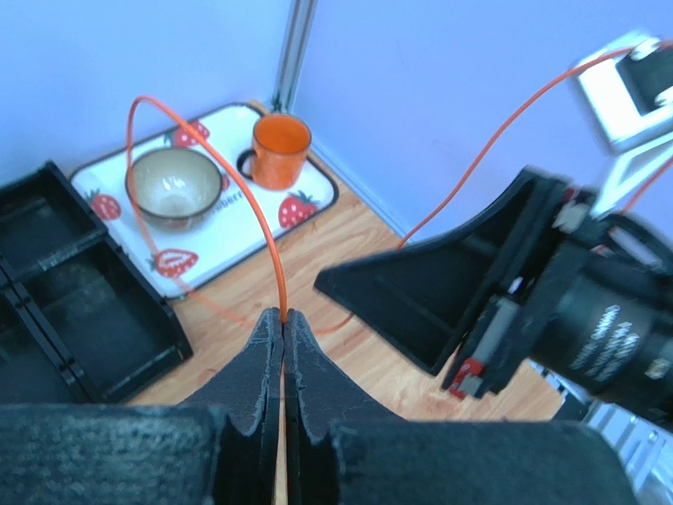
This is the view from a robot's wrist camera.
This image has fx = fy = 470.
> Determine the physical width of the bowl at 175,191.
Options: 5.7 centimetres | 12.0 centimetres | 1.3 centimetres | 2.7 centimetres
12.0 centimetres
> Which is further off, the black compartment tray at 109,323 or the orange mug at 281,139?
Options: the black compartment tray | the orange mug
the orange mug
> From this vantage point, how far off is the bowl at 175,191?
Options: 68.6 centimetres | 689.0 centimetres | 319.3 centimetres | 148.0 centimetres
68.6 centimetres
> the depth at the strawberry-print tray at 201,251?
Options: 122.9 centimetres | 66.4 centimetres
66.4 centimetres
